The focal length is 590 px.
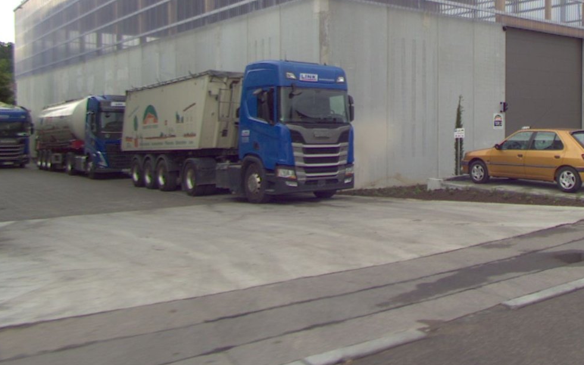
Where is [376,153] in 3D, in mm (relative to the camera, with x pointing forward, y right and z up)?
(19437, 2809, 895)

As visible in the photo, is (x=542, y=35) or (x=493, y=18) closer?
(x=493, y=18)

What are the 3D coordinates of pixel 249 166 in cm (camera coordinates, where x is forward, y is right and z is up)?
(1607, -105, 41)

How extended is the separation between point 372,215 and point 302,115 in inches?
271

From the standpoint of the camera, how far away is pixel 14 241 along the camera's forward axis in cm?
1022

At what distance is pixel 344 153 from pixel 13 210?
8.41 m

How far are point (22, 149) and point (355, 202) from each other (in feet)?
104

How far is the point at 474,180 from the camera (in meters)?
14.8

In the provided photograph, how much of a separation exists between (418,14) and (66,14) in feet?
107

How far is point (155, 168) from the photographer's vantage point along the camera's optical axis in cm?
2187

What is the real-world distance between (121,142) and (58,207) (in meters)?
8.18

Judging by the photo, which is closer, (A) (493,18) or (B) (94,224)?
(B) (94,224)

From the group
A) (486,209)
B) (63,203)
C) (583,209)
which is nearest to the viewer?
(583,209)

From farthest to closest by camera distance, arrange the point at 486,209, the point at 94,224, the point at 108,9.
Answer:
the point at 108,9 → the point at 94,224 → the point at 486,209

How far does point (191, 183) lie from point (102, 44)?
827 inches

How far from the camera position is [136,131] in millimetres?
23125

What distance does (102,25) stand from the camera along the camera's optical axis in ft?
122

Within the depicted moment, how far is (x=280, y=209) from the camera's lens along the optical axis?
13.1 meters

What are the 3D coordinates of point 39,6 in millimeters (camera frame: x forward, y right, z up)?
(52584, -20691, 14245)

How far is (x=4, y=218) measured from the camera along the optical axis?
47.5 ft

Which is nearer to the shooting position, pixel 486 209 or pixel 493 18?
pixel 486 209

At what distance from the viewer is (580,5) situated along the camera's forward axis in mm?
24746

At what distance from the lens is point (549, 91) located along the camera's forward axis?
2478cm
